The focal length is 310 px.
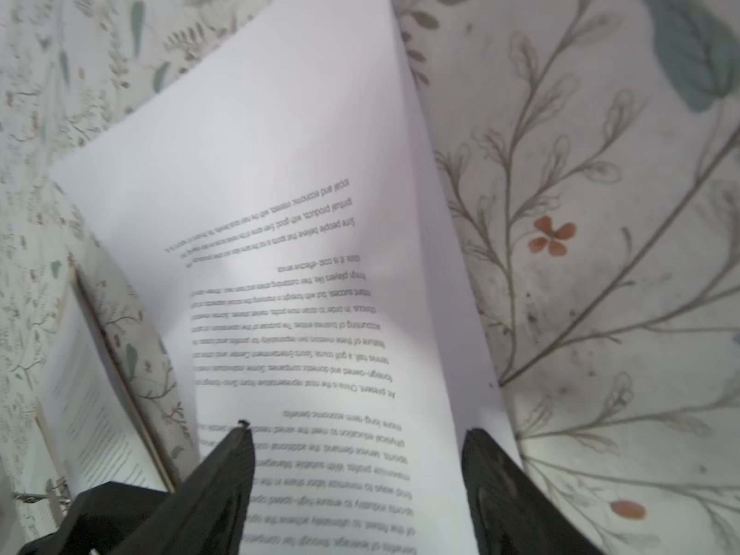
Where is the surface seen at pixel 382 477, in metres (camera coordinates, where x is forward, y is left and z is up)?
(0.140, -0.005, -0.083)

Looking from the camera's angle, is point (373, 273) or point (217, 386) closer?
point (373, 273)

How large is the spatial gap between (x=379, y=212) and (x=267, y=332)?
0.284 feet

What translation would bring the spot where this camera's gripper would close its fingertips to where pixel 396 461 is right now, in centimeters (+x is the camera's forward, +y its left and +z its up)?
(4.0, -1.5, -2.6)

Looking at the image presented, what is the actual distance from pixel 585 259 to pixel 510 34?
0.07m

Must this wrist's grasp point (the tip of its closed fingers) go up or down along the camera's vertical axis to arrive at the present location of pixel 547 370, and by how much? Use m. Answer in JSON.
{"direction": "up", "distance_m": 0.020}

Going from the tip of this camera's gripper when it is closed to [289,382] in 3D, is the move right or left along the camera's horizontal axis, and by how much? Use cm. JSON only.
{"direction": "left", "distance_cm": 3.7}

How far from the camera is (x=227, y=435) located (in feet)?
0.28

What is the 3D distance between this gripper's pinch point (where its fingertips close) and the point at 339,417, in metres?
0.06

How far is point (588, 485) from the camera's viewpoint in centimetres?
10.3

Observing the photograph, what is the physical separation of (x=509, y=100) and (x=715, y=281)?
71mm

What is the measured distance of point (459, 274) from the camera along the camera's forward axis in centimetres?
11.2

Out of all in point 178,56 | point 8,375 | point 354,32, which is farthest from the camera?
point 8,375

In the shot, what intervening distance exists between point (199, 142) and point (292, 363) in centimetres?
12.4

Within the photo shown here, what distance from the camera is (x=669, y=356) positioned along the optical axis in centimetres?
8.9

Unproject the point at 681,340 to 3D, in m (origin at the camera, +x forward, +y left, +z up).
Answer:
(0.087, -0.084, -0.016)

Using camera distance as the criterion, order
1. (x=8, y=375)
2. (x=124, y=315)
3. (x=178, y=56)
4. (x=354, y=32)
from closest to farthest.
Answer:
(x=354, y=32), (x=178, y=56), (x=124, y=315), (x=8, y=375)

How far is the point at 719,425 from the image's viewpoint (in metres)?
0.09

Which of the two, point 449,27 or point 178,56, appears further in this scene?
point 178,56

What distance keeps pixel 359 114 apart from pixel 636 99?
8.5cm

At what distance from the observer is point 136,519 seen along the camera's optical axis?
175 mm

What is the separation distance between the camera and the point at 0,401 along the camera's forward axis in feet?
1.71

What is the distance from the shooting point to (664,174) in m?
0.08

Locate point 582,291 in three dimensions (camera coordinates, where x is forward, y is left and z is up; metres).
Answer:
(0.096, -0.064, -0.004)

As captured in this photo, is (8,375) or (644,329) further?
(8,375)

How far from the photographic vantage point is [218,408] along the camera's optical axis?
7.50 inches

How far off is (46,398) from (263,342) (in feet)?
1.29
